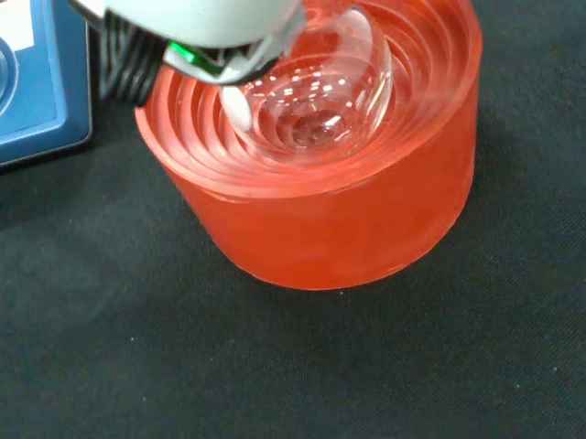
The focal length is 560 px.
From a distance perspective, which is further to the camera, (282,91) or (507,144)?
(507,144)

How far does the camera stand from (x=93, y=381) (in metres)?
0.167

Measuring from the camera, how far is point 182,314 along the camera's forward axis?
0.173 m

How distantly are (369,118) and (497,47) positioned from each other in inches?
3.18

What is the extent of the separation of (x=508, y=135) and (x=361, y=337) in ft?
0.271

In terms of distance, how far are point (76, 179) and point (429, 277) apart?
0.138m

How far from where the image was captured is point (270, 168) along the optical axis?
15.3 centimetres

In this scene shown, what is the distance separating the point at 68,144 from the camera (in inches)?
8.32

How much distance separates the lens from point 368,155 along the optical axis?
0.465ft

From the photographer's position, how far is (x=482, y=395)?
0.141 m

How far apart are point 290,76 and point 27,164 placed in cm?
13.0

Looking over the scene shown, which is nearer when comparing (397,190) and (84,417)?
(397,190)

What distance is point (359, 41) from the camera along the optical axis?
0.497ft

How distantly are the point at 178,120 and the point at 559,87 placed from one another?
0.412ft

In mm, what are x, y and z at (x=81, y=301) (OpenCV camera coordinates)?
(-70, 27, 184)

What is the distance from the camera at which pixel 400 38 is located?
0.537 feet

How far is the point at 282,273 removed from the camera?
0.531 feet

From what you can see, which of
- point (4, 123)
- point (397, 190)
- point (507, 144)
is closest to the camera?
point (397, 190)

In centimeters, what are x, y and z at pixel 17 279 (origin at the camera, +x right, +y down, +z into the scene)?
(-9.6, 2.0, 19.5)

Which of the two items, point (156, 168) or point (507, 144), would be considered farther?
point (156, 168)

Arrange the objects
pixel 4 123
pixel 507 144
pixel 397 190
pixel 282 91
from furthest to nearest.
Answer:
pixel 4 123 > pixel 507 144 > pixel 282 91 > pixel 397 190

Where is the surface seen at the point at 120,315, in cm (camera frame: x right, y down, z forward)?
(-5.5, 3.0, 17.8)

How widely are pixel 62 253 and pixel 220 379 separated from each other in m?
0.079
